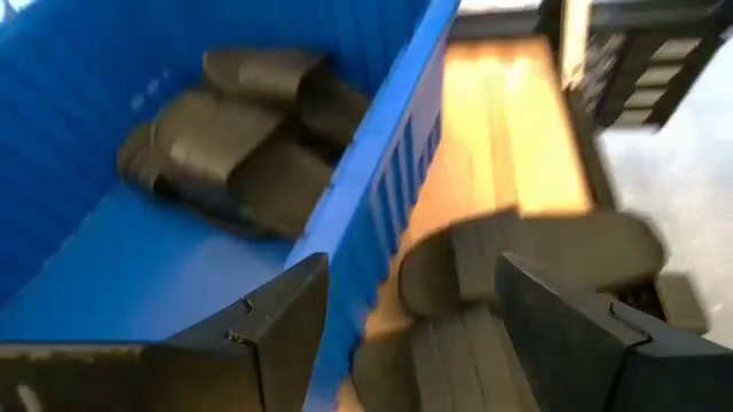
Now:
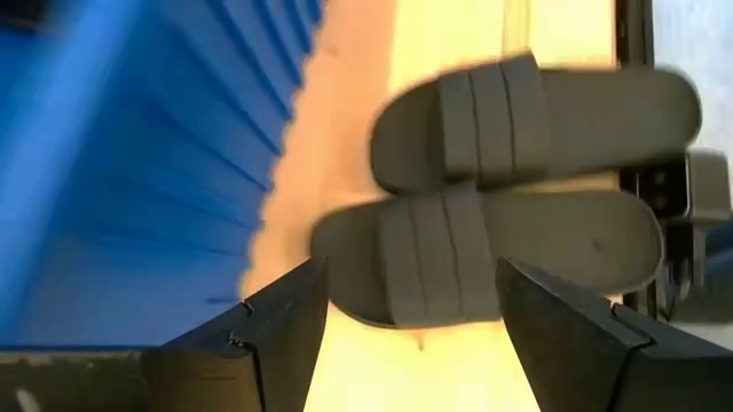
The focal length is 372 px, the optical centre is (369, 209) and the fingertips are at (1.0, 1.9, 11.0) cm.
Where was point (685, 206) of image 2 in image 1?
[665, 317]
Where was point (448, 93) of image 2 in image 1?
[457, 237]
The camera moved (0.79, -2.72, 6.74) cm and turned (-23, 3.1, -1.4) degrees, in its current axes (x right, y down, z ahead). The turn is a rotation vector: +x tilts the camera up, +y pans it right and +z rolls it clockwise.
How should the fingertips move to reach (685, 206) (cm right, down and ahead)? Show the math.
Same point in image 1: (665, 317)
Lens distortion: small
With the camera's turn undone = (665, 317) rotated by (23, -3.1, 1.4) degrees = (623, 170)
Disparity in x = 623 − 685 = -62 px
Pixels from centre = 623 − 369 = 254 px
Depth = (focal length × move right − pixels from centre × move ahead) / disparity = (372 × 0.79 − 254 × 6.74) / (-62) = (293.88 − 1711.96) / (-62) = -1418.08 / (-62) = 22.9 cm
Right of the camera ≈ 19.7 cm
Down from the camera ≈ -0.2 cm
Offset = (right, down, depth) − fingertips = (19.7, -0.2, 22.9) − (1.0, 1.9, 11.0) = (18.7, -2.1, 11.9) cm
Is that point where the fingertips would close? no
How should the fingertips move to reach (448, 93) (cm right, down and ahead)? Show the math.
Same point in image 1: (457, 237)
Lens distortion: small
With the camera's turn undone = (457, 237) rotated by (23, -3.1, 1.4) degrees = (441, 86)
Disparity in x = 441 − 448 = -7 px, too small to triangulate
Estimated depth ≈ 26.1 cm
Right of the camera = (x − centre x) × depth / focal length = (448 − 369) × 26.1 / 372 = 5.5 cm
Down from the camera = (y − centre y) × depth / focal length = (93 − 209) × 26.1 / 372 = -8.1 cm
Offset = (right, down, depth) − fingertips = (5.5, -8.1, 26.1) − (1.0, 1.9, 11.0) = (4.5, -10.0, 15.1) cm
Is that point where the fingertips would close? no
